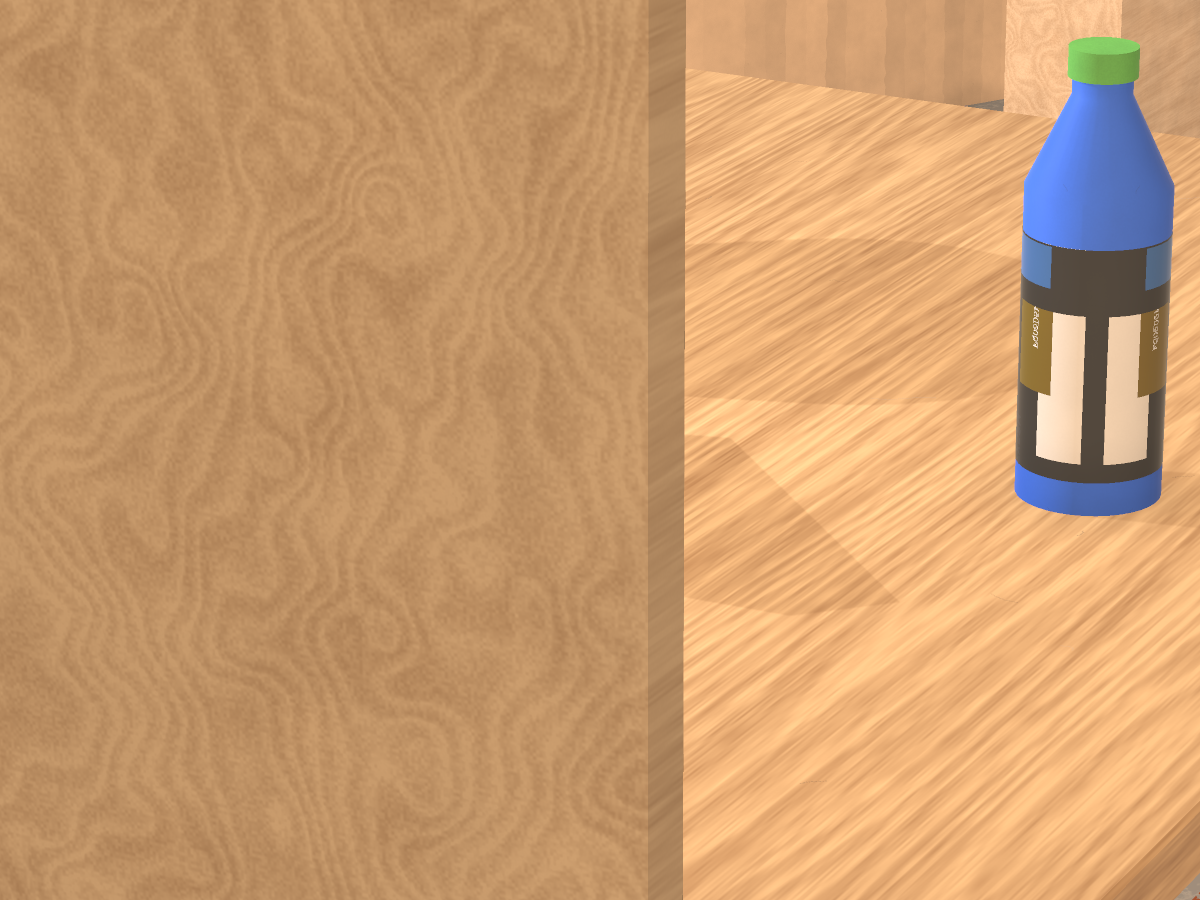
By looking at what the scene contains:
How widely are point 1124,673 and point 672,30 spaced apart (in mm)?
667

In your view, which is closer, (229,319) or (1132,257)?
(229,319)

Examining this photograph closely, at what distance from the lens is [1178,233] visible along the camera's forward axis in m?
2.24

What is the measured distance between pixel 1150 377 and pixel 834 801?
34.2cm

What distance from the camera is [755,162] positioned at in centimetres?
236.5

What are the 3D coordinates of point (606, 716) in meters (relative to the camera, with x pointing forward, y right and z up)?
(1.132, 0.002, -0.070)

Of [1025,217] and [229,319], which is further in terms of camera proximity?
[1025,217]

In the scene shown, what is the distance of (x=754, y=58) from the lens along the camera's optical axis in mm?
5497

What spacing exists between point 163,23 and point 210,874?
247 millimetres

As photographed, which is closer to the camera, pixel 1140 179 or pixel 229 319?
pixel 229 319

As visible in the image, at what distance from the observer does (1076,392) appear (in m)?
1.83

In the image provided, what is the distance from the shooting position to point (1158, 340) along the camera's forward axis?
1.83m

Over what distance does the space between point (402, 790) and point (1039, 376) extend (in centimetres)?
71.9

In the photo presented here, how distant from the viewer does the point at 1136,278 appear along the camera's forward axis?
1.81 m

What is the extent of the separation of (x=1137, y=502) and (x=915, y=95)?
12.582 feet

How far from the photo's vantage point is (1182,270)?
85.70 inches

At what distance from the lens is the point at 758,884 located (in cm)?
150.7

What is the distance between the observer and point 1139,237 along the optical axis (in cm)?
180.9

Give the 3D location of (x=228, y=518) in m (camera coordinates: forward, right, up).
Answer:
(1.173, -0.101, -0.019)

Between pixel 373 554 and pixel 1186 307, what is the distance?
1033 mm

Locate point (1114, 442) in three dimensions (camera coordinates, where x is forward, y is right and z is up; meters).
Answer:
(1.837, 0.220, 0.003)
